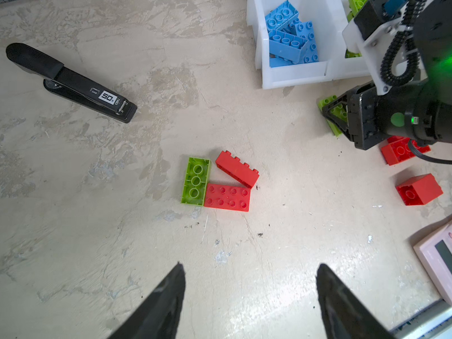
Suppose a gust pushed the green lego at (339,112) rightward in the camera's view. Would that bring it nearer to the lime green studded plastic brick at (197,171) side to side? no
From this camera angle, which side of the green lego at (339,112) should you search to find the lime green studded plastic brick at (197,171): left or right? left
